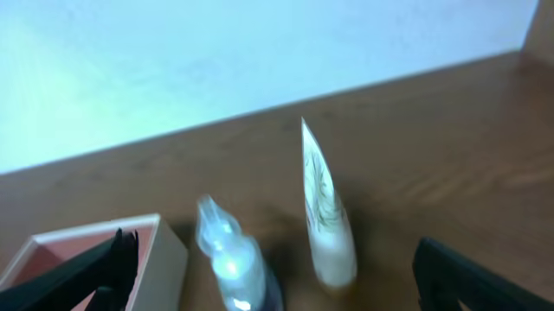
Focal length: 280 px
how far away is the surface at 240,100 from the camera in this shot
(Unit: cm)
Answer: 66 cm
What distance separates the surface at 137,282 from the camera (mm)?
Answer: 297 mm
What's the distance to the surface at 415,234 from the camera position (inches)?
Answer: 14 in
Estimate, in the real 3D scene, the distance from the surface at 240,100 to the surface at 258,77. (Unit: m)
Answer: 0.07 m
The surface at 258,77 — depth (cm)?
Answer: 62 cm
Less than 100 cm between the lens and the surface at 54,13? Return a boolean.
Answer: true
